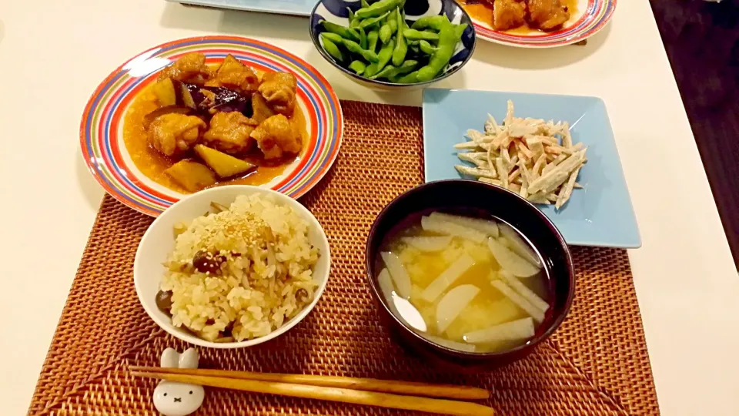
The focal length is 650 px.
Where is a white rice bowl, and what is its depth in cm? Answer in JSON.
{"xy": [245, 270], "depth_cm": 37.7}
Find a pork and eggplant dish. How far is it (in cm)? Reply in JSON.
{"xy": [215, 124], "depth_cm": 47.6}
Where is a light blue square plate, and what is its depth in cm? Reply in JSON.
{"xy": [586, 127], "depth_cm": 51.0}
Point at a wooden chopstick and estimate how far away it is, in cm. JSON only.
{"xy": [334, 382], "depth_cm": 38.1}
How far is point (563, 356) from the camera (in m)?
0.407
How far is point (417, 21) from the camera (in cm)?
55.8
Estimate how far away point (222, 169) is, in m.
0.463
